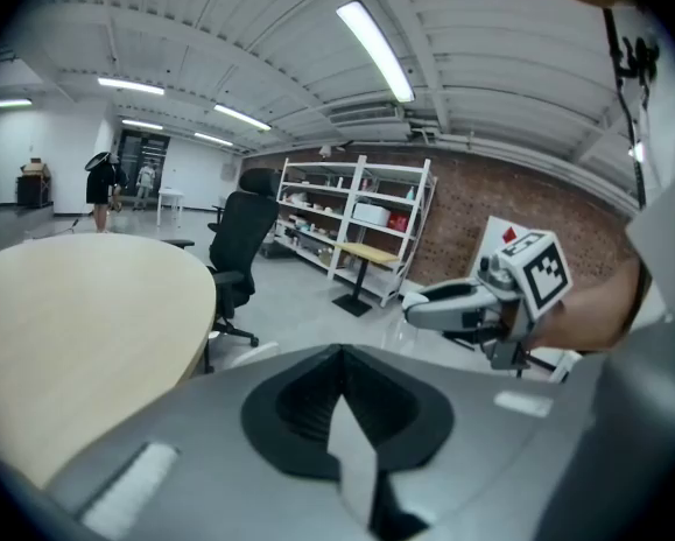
Can you tell how far the spot at pixel [393, 147] is from the camera?
Answer:
2.53 m.
i need the depth for the spot at pixel [222, 227]
Answer:
1.02 m.
Camera distance of the spot at pixel [461, 274]?
Answer:
2.21 m.
Determine whether the spot at pixel [317, 283] or the spot at pixel [283, 145] is closer to the camera.
Answer:
The spot at pixel [317, 283].
What's the depth to the spot at pixel [400, 268]?
Answer:
2.47 m.
In this picture, how far from the camera is the spot at pixel [421, 149]?
Answer:
2.28 m.
How far apart are the spot at pixel [317, 283] and the spot at pixel [283, 145] in real space, point to point?
Answer:
4.30 m.
